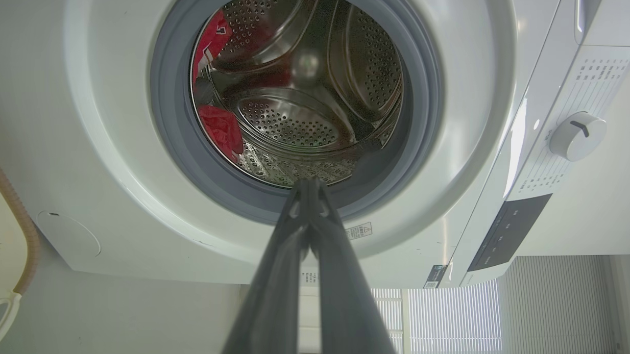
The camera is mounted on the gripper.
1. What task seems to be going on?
The gripper seems to be loading or unloading laundry at a washing machine.
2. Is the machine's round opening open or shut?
Open
3. Would you say the spot at <260, 95> sits under 1000 millimetres away from the camera? Answer yes or no.
yes
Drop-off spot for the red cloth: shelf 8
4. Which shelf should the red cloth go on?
The red cloth should go on shelf 8.
5. Give me the depth of the clothes seen at <220, 128>. (in millimeters) Leave out the unit.
526
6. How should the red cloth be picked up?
Pinch a loose fold of it and pull it out gently so it doesn't snag.
